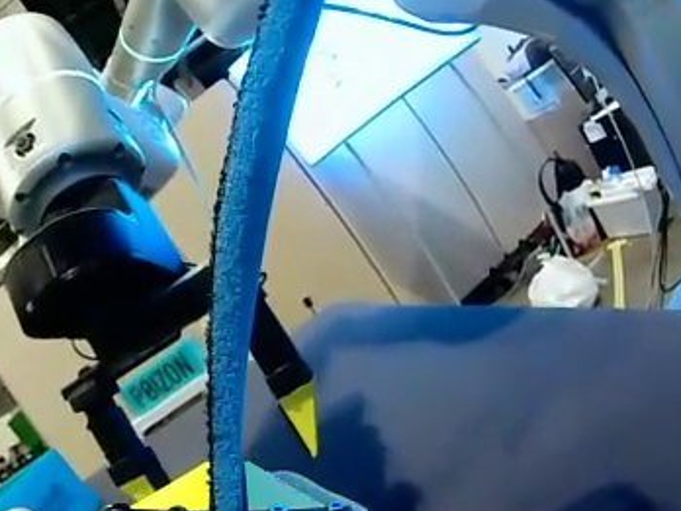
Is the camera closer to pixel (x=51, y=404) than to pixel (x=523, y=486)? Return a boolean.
false
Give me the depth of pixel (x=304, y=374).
0.2 m
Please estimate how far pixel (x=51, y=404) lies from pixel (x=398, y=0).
2.8 m
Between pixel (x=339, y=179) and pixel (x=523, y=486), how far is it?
2.1 m
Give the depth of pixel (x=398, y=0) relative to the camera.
0.5 m
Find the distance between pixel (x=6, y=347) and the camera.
2.0 m
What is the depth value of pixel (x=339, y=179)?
2.2 m
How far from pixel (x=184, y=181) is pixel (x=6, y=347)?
1.6 m
